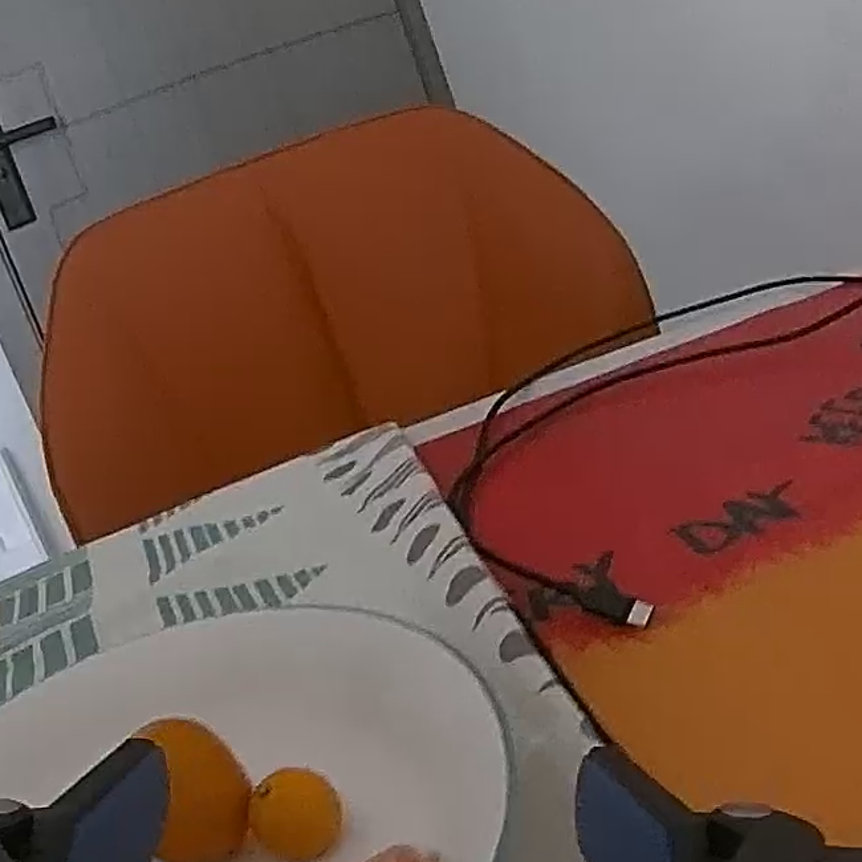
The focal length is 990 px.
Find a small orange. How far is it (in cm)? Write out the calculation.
Location: (297, 818)
Edge pixels: (249, 815), (342, 815)
Size in the image = 342 − 249 = 93 px
Real size ≈ 2.4 cm
Depth = focal length × real size / size in the image = 990 × 2.4 / 93 = 25.5 cm
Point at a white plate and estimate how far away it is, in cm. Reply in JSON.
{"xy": [356, 699], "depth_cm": 27.8}
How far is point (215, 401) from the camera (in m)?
0.75
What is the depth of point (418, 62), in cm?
160.9
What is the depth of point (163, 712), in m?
0.31
